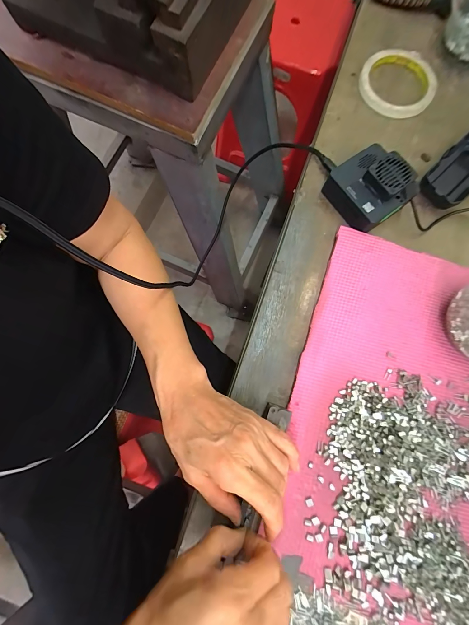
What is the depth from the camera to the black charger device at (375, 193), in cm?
31.4
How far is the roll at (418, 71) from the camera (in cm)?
36.3
